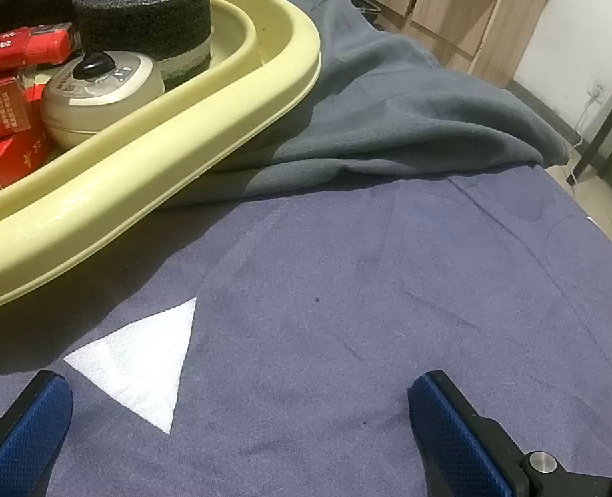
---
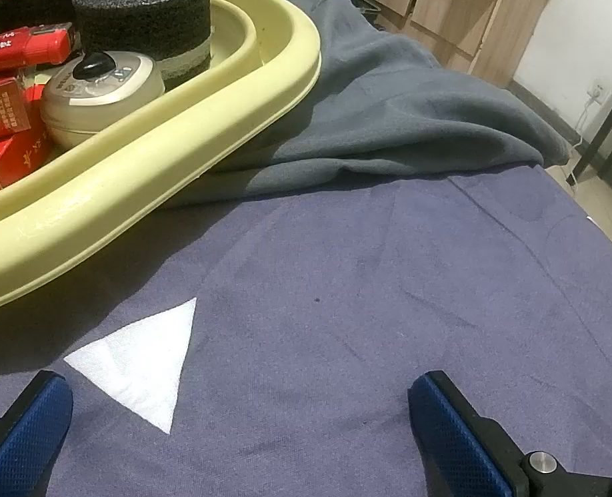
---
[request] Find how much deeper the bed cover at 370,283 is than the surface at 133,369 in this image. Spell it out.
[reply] four centimetres
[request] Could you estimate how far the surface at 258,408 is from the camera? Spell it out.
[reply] eleven centimetres
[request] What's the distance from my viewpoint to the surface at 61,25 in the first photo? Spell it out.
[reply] twelve centimetres
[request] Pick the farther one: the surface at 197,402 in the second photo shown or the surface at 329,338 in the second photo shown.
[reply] the surface at 329,338 in the second photo shown
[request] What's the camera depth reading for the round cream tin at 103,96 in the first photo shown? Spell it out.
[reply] twelve centimetres
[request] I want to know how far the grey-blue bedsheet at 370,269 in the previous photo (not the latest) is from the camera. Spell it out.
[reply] fifteen centimetres
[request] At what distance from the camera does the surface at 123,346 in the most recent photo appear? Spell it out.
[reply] eleven centimetres
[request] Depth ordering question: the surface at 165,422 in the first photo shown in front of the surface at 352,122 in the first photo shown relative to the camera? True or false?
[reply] true
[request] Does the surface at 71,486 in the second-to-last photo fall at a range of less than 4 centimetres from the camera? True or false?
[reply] false
